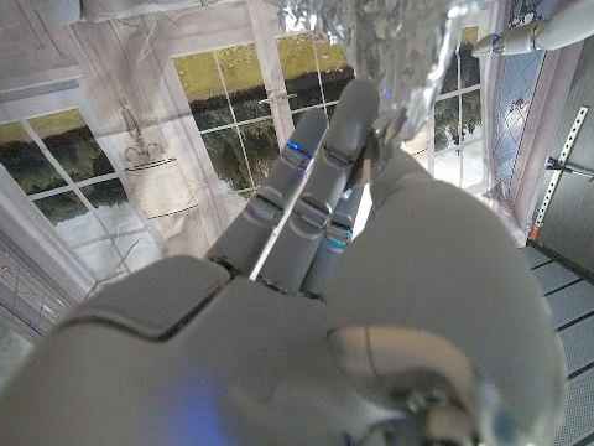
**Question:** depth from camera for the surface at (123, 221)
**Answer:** ~0.678 m

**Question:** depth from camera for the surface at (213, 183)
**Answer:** ~0.653 m

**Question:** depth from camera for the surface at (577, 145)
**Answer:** ~1.475 m

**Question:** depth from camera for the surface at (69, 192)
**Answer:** ~0.636 m

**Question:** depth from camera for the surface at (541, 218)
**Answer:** ~1.790 m

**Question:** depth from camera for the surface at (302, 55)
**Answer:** ~0.567 m

